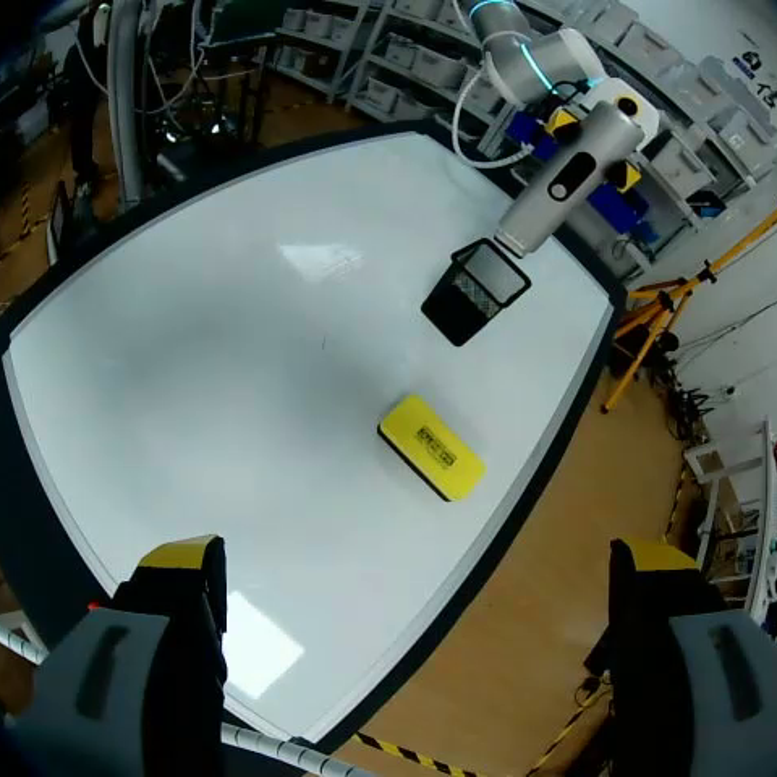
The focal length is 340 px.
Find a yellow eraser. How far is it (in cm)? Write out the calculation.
Pixel: (415, 429)
Endpoints: (393, 409), (472, 488)
Size in the image = sqrt((472 - 393)**2 + (488 - 409)**2) = 112 px
Physical size ~ 10.9 cm
Distance = focal length * physical size / size in the image = 340 * 10.9 / 112 = 33.1 cm
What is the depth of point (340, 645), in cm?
24.6
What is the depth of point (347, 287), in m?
0.386
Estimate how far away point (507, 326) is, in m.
0.462
